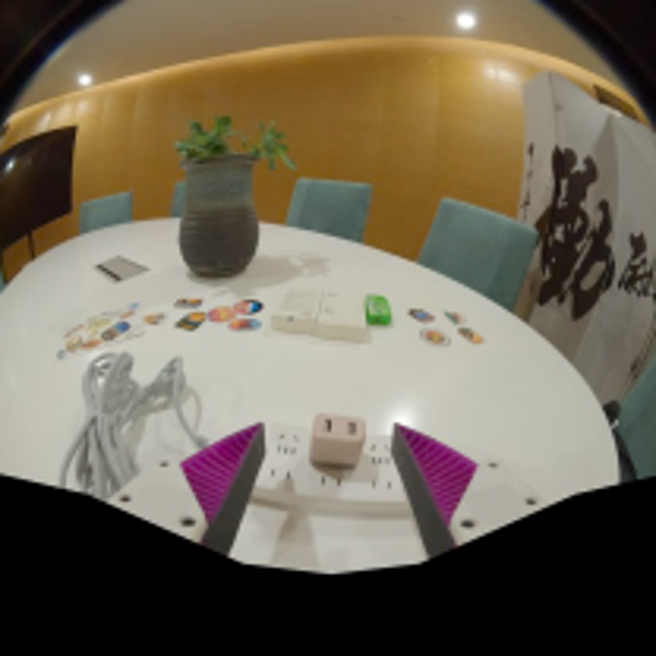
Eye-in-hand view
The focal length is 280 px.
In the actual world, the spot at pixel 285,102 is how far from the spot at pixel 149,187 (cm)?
Just about 181.1 cm.
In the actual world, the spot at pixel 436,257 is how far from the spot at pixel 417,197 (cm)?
Just about 137.2 cm.
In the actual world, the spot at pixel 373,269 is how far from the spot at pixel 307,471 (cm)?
Just about 62.0 cm.
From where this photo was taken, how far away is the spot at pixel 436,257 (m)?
1.116 m.
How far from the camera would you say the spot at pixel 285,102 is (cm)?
211.4 cm, roughly.
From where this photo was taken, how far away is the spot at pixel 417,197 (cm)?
The spot at pixel 417,197 sits about 215.2 cm away.
